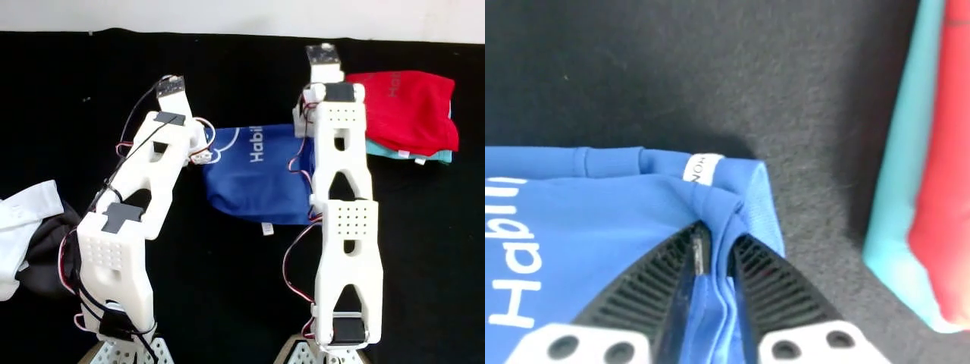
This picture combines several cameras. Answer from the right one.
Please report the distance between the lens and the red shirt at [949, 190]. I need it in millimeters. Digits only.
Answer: 117
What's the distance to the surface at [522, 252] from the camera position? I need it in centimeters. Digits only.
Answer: 15.4
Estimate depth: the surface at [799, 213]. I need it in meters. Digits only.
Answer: 0.162
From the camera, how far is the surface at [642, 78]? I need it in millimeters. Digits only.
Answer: 154
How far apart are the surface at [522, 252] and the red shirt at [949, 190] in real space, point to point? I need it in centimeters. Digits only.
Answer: 17.2
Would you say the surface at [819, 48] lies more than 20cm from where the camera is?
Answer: No.
